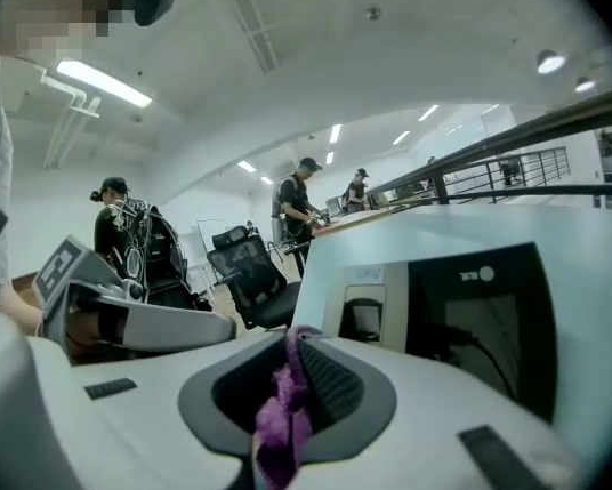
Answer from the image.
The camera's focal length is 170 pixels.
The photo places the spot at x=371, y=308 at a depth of 0.12 m.
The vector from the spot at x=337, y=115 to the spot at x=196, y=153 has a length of 2.37 m.
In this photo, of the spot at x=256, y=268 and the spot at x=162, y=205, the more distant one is the spot at x=162, y=205.
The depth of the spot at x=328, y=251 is 0.69 m.
